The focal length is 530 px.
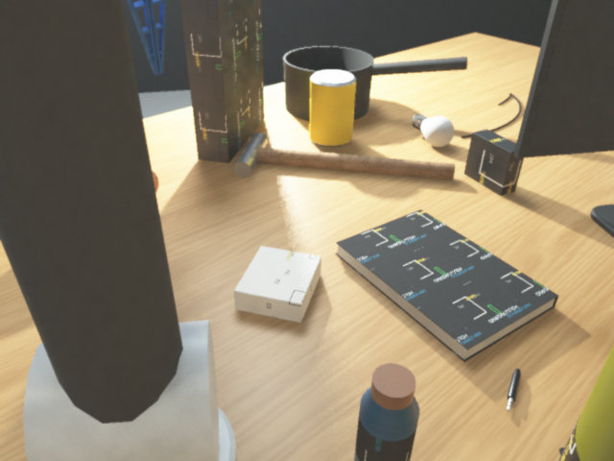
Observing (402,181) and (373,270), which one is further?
(402,181)

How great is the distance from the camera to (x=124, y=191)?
0.229 meters

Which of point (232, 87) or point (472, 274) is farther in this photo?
point (232, 87)

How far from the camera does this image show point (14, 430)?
436mm

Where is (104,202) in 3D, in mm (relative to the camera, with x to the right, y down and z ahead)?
(-85, -12, 222)

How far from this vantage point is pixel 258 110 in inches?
37.47

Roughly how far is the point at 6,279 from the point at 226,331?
0.268m

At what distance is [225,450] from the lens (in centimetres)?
38.5

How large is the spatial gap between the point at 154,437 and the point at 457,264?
15.78 inches

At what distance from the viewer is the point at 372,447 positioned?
0.379m

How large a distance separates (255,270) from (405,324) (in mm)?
168

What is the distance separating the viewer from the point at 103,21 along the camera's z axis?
192 mm

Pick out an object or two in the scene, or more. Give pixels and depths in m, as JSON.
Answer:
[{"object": "bottle", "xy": [388, 416], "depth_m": 0.363}, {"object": "pot", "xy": [347, 62], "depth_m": 1.072}, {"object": "book", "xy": [446, 281], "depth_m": 0.577}, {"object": "hammer", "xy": [336, 161], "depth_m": 0.811}]

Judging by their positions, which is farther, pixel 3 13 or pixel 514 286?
pixel 514 286

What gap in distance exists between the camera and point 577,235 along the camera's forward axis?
0.686 metres

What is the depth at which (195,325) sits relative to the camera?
351mm

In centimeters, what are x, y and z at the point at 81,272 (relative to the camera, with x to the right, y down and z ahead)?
(-10.0, 1.8, 23.6)

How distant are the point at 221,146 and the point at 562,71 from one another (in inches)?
19.49
